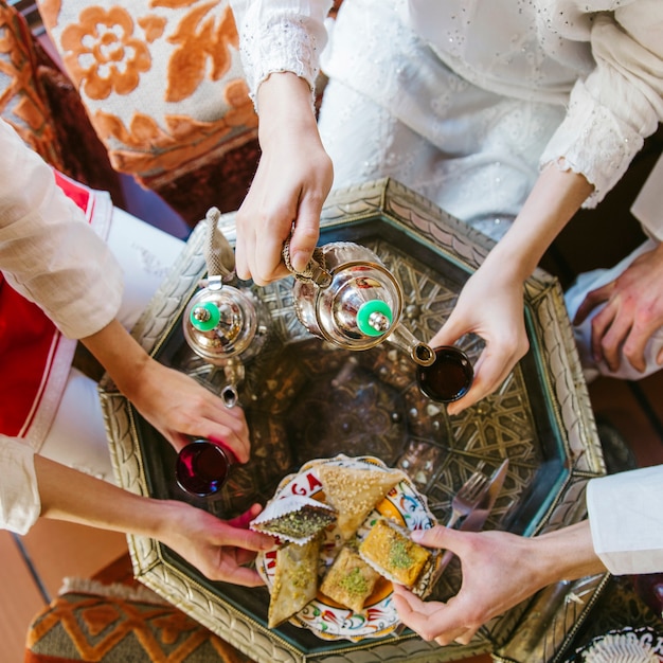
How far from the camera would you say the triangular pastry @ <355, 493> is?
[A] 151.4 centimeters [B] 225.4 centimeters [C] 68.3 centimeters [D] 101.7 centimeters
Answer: [D]
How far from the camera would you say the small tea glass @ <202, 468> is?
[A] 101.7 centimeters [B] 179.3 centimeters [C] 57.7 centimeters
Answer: [A]
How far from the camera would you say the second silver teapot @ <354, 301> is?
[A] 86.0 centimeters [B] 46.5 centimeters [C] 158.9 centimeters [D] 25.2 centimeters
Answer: [A]
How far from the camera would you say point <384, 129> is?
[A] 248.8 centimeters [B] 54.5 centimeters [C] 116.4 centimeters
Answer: [C]
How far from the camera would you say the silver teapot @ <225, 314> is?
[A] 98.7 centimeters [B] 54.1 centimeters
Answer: [A]
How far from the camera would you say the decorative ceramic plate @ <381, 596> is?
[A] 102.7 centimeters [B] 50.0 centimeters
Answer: [A]
